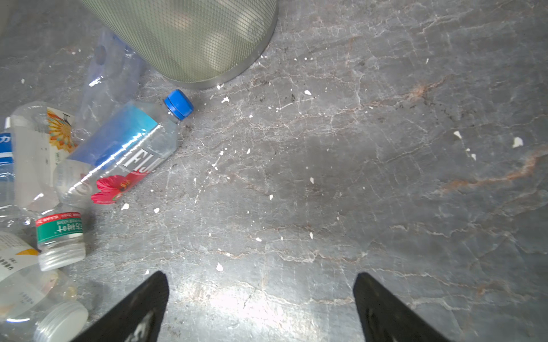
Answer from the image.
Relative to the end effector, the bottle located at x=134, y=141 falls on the left.
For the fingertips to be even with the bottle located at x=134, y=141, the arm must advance 15 centimeters.
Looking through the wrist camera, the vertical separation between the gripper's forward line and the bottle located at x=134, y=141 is 2 centimeters up.
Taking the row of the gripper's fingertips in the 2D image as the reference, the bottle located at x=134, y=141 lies above it.
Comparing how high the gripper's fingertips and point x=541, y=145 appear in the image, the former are lower.
